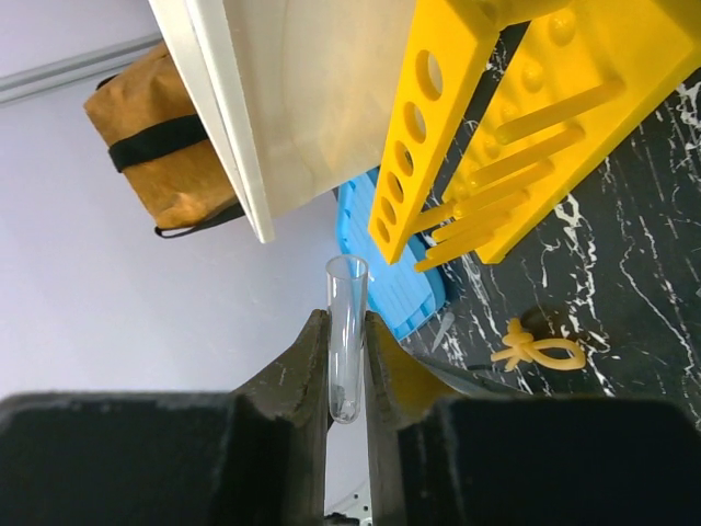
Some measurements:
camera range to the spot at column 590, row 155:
22.4 cm.
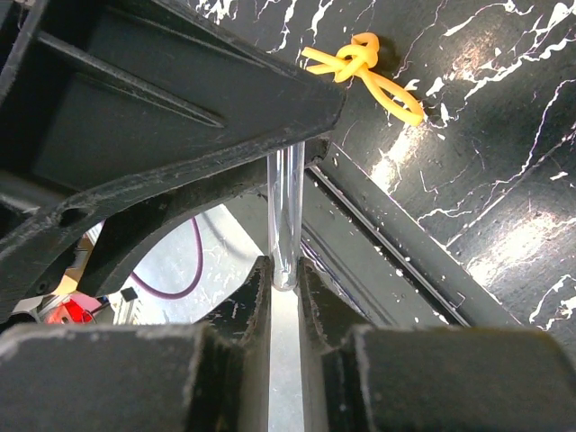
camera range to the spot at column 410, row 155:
27.7 cm.
